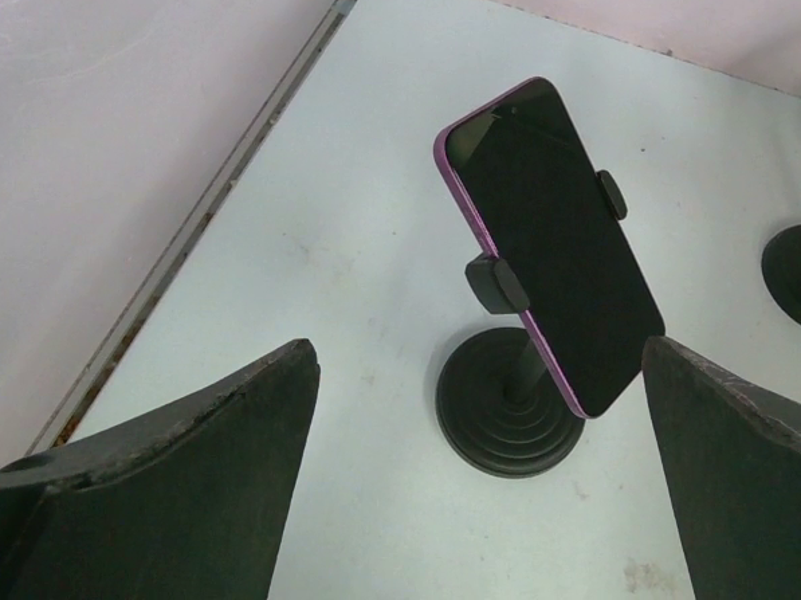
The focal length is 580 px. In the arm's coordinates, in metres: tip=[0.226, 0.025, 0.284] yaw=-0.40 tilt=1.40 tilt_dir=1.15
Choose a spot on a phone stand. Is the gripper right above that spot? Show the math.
Phone stand: at (513, 426)
Going straight down, the gripper lands at: (428, 507)
Gap right in the image ≈ 0.058 m
Gap up in the image ≈ 0.053 m
Image right, in the arm's axes = (cos(yaw), sin(yaw)) = (cos(-0.40), sin(-0.40)) = (0.921, -0.389)
Image up, in the arm's axes = (-sin(yaw), cos(yaw)) = (0.389, 0.921)
Move = gap right · image right + gap up · image up = 0.058 · (0.921, -0.389) + 0.053 · (0.389, 0.921) = (0.074, 0.026) m
New position = tip + move = (0.226, 0.025) + (0.074, 0.026) = (0.300, 0.051) m
Distance to move = √(0.074² + 0.026²) = 0.078 m
Lined up (within 0.02 m)? 0.078 ≥ 0.02, so no
